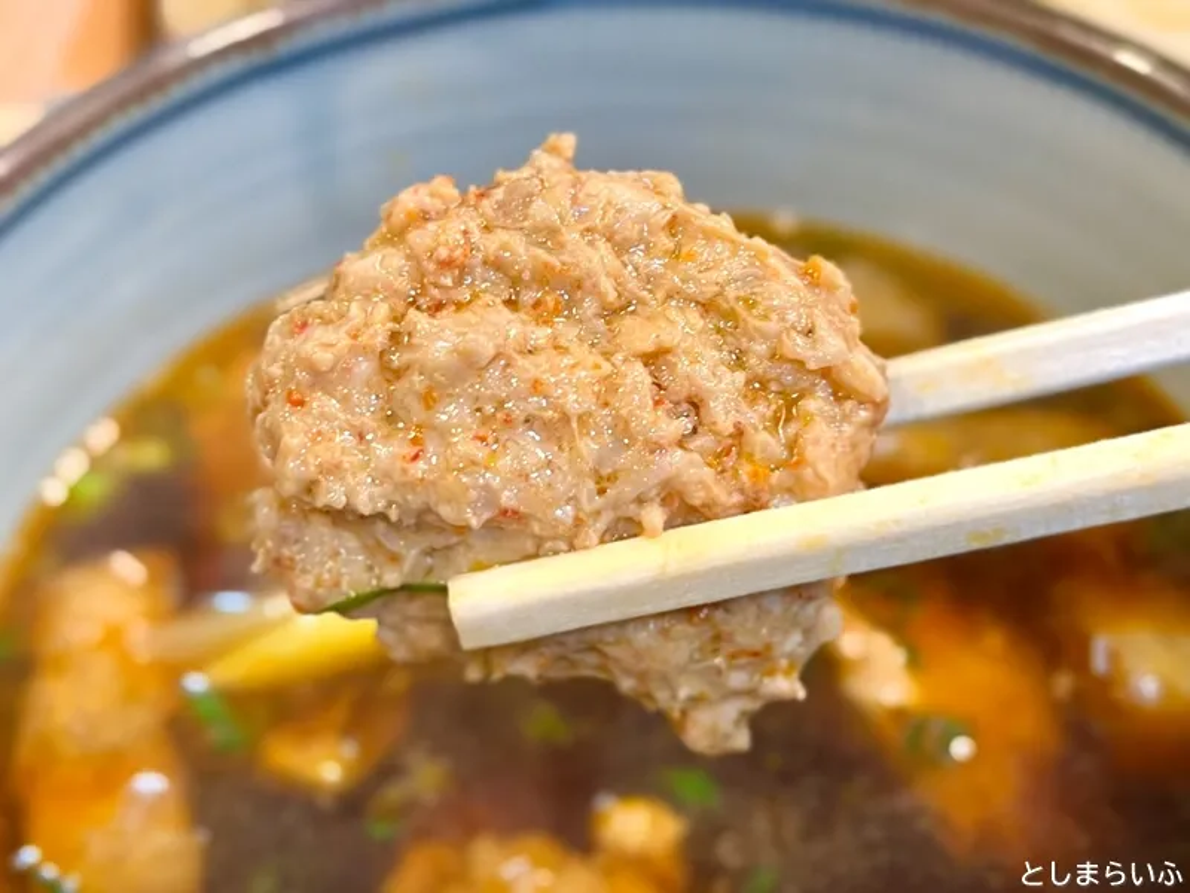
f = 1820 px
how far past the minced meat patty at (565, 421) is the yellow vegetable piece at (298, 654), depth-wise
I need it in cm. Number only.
5.2

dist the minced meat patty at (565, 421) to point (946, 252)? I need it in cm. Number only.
8.5

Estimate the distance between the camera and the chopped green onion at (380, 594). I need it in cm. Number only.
13.2

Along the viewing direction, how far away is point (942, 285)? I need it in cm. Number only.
19.7

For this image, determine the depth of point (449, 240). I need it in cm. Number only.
13.1

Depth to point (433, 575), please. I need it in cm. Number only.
13.0

